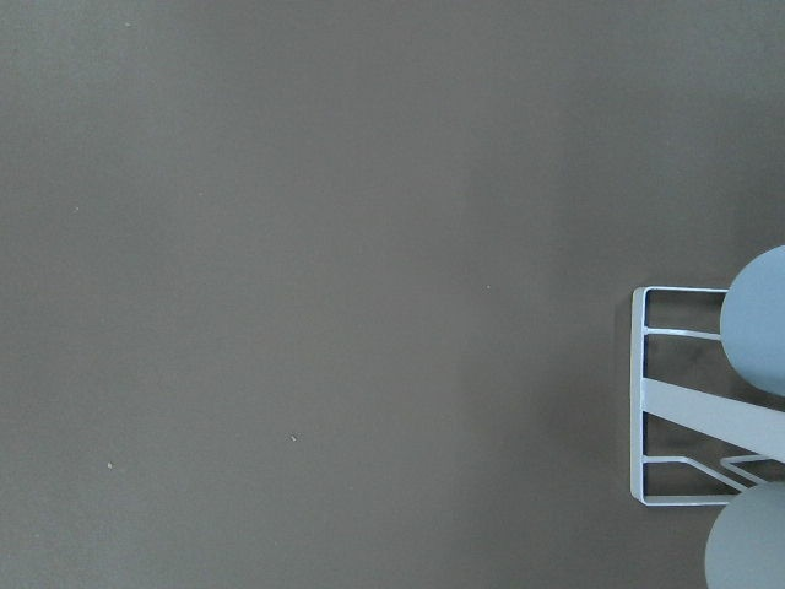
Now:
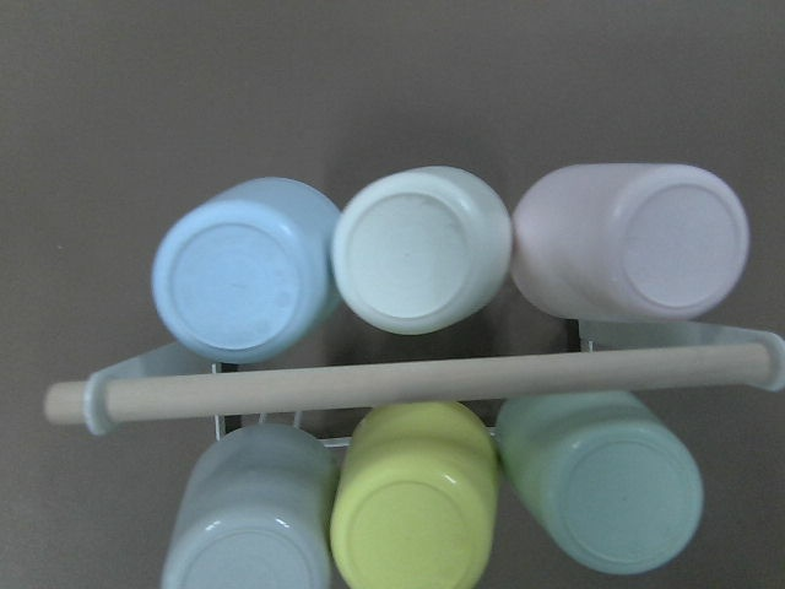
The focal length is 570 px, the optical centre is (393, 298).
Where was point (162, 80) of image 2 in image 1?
[625, 148]
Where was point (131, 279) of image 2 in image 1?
[581, 332]
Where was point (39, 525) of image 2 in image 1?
[470, 566]
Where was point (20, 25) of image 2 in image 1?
[500, 85]
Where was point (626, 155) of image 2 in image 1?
out of view
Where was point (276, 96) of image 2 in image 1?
[726, 172]
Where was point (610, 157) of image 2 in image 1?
out of view
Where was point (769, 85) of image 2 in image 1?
out of view
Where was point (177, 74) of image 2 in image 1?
[638, 144]
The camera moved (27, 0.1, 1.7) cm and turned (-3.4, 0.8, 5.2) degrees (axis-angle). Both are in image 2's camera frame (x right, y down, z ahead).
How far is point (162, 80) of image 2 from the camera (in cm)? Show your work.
Match in image 1: (625, 148)
Lens distortion: small
With the camera's turn undone = (625, 148) rotated by (3.4, -0.8, -5.2) degrees = (604, 92)
Shift in x = 604 - 162 = 442 px
Pixels from centre = 604 - 393 = 211 px
Depth = (focal length * move right - pixels from centre * move ahead) / shift = (570 * 27 - 211 * 1.7) / 442 = (15390 - 358.7) / 442 = 15031.3 / 442 = 34.0 cm
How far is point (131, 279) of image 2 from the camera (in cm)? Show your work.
Match in image 1: (581, 332)
Lens distortion: small
With the camera's turn undone = (581, 332) rotated by (3.4, -0.8, -5.2) degrees = (573, 281)
Shift in x = 573 - 131 = 442 px
Pixels from centre = 573 - 393 = 180 px
Depth = (focal length * move right - pixels from centre * move ahead) / shift = (570 * 27 - 180 * 1.7) / 442 = (15390 - 306) / 442 = 15084 / 442 = 34.1 cm
